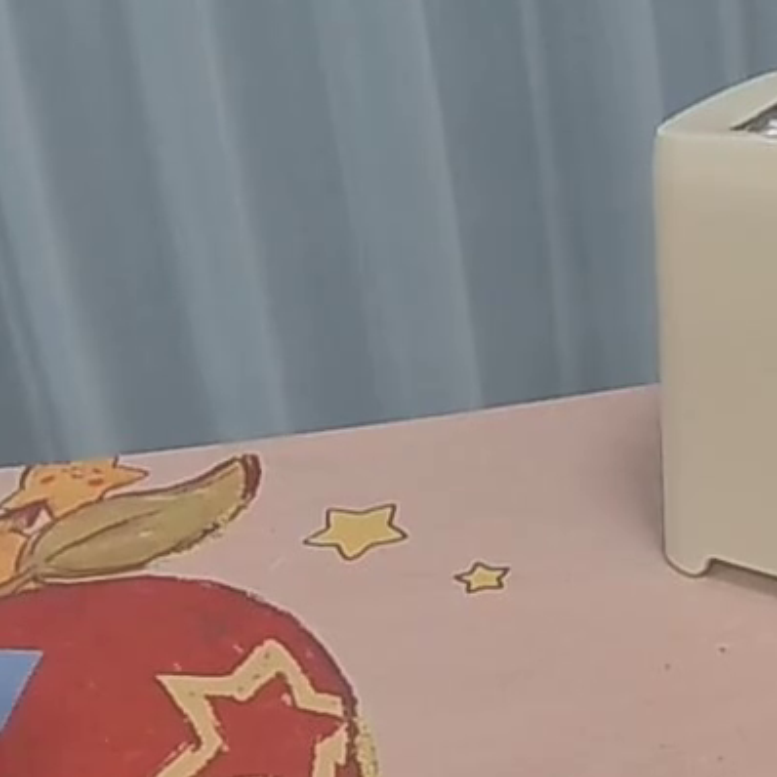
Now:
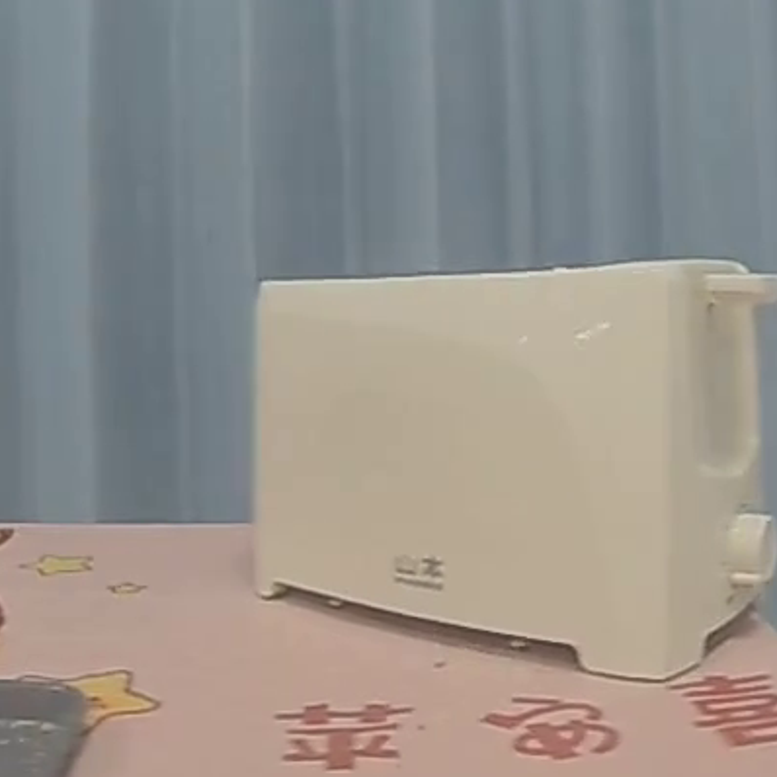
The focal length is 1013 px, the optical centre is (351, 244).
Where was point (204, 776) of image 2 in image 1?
out of view
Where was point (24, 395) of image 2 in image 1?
[166, 207]
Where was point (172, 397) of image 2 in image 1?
[343, 183]
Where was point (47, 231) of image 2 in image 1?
[160, 10]
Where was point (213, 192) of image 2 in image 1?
out of view
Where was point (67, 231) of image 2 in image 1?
[184, 6]
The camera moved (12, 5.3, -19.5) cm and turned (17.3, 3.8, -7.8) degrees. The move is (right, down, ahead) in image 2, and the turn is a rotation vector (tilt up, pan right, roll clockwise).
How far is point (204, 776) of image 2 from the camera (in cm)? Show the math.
Match in image 1: out of view, so can't triangulate
Depth ≈ 30.4 cm
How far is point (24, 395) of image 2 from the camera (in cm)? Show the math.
Match in image 1: (166, 207)
Lens distortion: too large to triangulate
Depth ≈ 115.0 cm
